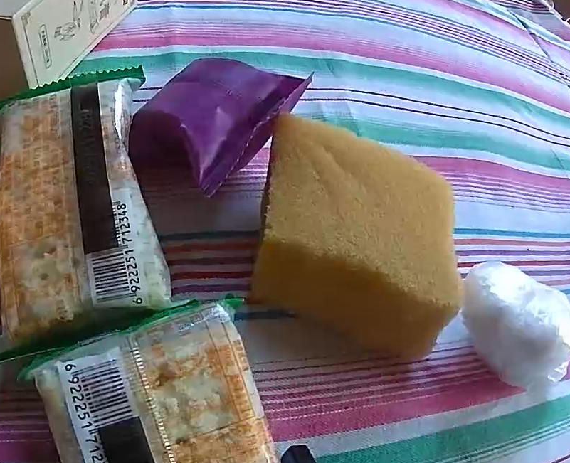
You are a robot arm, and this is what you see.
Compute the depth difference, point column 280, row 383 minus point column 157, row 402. 3.4 cm.
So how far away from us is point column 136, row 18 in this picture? 19.1 cm.
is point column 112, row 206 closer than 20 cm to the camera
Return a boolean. True
